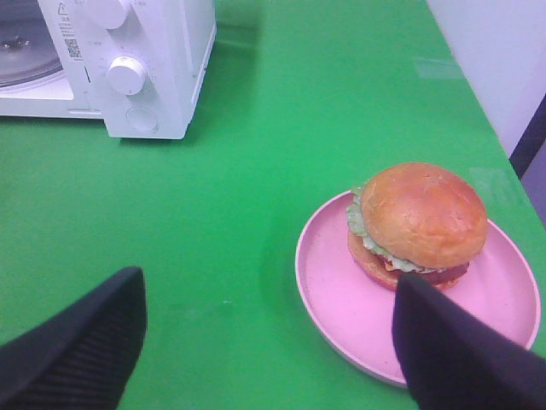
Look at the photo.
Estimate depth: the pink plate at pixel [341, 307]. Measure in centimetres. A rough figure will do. ~37 centimetres.
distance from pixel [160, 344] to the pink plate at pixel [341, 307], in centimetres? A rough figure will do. ~16 centimetres.
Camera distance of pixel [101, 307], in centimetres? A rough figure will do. ~9 centimetres.
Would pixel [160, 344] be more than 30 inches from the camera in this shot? No.
